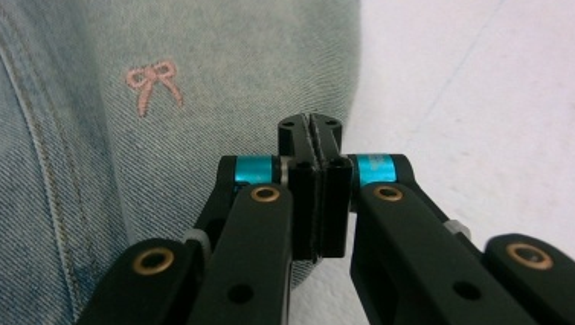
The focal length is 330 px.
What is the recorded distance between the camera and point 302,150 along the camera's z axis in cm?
9.6

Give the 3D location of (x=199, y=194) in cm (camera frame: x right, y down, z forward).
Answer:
(-3.3, 1.2, 12.3)

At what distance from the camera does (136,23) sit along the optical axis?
0.558 feet

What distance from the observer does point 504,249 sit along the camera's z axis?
0.062 m

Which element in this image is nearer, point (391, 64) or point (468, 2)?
point (391, 64)

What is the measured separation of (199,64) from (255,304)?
0.140m

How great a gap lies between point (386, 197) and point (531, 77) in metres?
0.183

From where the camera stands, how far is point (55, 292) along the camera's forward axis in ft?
0.323

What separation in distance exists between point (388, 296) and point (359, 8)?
193mm

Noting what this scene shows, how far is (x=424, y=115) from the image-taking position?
17.6cm

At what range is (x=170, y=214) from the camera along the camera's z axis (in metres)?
0.116

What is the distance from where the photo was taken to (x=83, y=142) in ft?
0.422

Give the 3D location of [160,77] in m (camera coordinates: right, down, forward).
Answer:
(-0.061, -0.041, 0.158)

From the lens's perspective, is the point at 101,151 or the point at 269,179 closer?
the point at 269,179

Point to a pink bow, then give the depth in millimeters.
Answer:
(151, 77), 157 millimeters

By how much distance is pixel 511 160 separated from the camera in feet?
0.538

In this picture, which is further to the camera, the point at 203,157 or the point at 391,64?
the point at 391,64

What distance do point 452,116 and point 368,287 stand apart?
13.2cm
